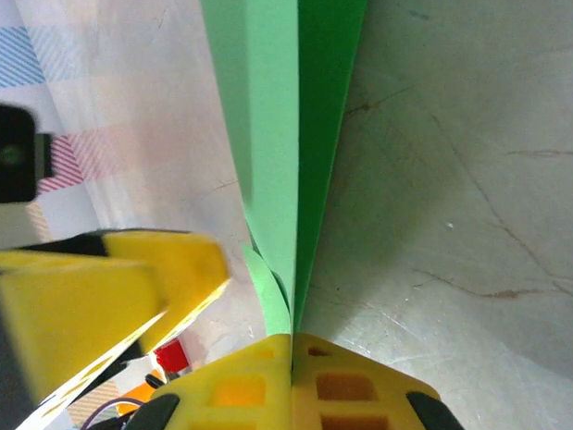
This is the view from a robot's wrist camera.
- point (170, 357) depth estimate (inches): 15.6
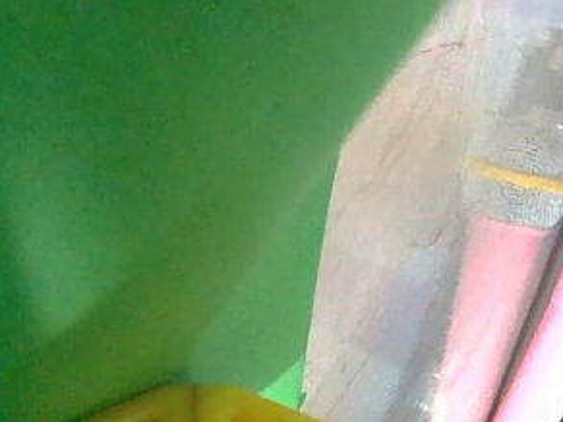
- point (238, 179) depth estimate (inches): 3.3
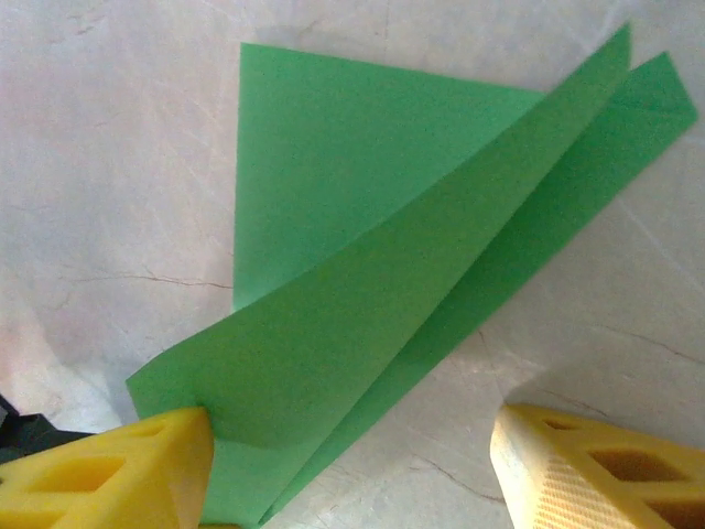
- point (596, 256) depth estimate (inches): 2.9
